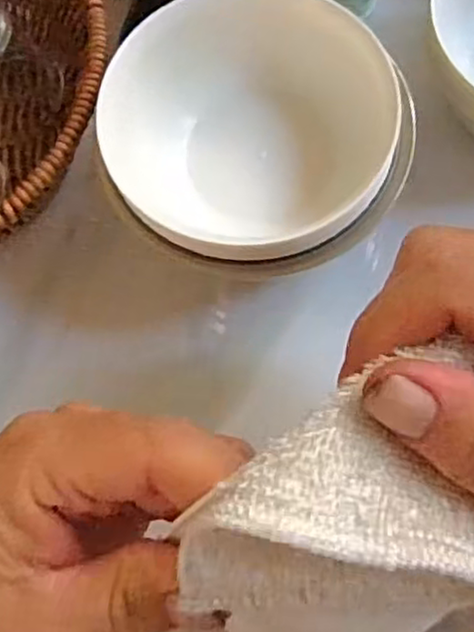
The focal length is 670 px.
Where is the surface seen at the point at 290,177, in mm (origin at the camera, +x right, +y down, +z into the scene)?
(23, -60, 284)

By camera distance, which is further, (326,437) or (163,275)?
(163,275)

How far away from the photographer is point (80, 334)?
0.316 metres

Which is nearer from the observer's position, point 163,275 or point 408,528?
point 408,528

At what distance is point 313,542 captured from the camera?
141mm

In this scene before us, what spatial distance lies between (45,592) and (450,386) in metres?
0.109

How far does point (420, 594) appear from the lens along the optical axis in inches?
6.12

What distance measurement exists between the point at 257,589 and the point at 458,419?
0.056m

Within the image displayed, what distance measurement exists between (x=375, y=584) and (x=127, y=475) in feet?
0.203

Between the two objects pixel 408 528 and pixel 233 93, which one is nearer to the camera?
pixel 408 528

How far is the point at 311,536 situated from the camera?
14.1 centimetres

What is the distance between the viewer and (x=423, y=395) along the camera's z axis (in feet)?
0.463

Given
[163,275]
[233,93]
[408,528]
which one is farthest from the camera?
[163,275]

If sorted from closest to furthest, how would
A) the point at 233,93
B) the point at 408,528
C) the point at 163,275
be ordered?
1. the point at 408,528
2. the point at 233,93
3. the point at 163,275

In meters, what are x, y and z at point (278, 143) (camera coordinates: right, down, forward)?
(0.018, -0.075, 0.282)

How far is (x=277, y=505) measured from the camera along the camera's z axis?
14.1cm

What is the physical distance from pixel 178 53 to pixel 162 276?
10.4cm

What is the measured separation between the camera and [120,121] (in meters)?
0.259

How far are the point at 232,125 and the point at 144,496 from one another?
0.529ft

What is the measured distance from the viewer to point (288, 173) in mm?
284

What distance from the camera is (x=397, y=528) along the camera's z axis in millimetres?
145

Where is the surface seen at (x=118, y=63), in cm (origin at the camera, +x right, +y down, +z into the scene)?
(-4.6, -9.9, 25.5)

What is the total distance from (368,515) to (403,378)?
0.028 meters
